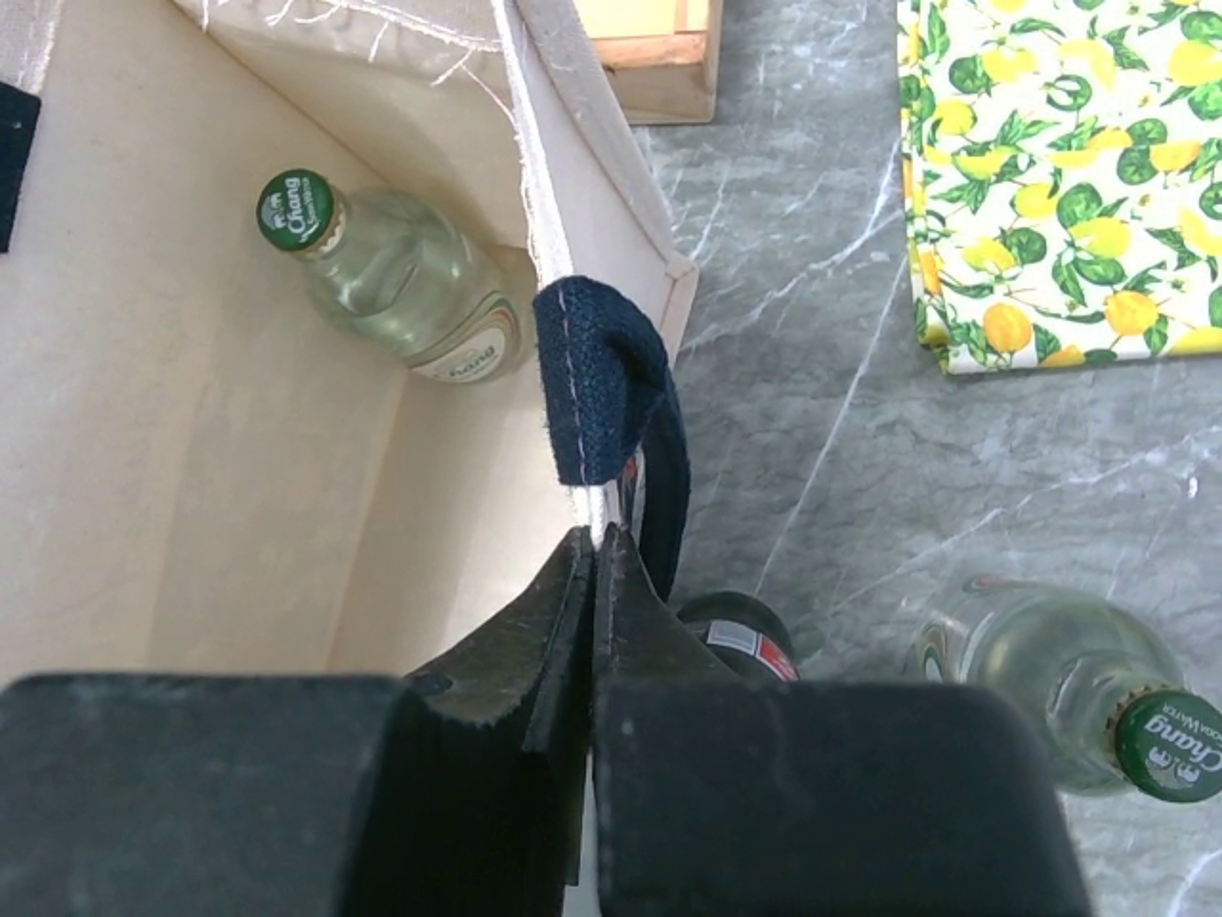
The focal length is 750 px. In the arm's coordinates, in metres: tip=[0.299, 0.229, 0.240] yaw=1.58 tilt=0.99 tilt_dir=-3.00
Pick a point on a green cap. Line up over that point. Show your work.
Green cap: at (1169, 734)
Spot straight below the gripper: (711, 539)
Error right in the image ~ 0.128 m
Error up in the image ~ -0.046 m
Image right, in the arm's axes = (cos(yaw), sin(yaw)) = (cos(1.58), sin(1.58)) = (-0.009, 1.000)
Image up, in the arm's axes = (-sin(yaw), cos(yaw)) = (-1.000, -0.009)
Move = error right * image right + error up * image up = 0.128 * (-0.009, 1.000) + (-0.046) * (-1.000, -0.009) = (0.045, 0.128) m
Goal = tip + move = (0.299, 0.229) + (0.045, 0.128) = (0.344, 0.357) m
Length of the move = sqrt(0.045**2 + 0.128**2) = 0.136 m
Lined up before moving (within 0.02 m)? 0.136 >= 0.02, so no
